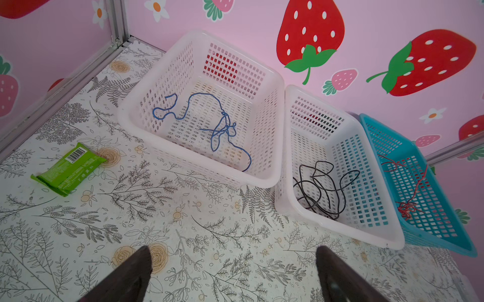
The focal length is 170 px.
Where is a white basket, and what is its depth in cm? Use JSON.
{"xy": [202, 65], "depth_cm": 47.1}
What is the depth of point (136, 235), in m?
0.262
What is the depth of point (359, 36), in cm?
43.7
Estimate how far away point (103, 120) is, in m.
0.329
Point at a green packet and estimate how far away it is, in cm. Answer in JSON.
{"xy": [78, 164], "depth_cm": 26.5}
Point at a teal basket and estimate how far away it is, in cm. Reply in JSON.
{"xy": [434, 228], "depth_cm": 46.7}
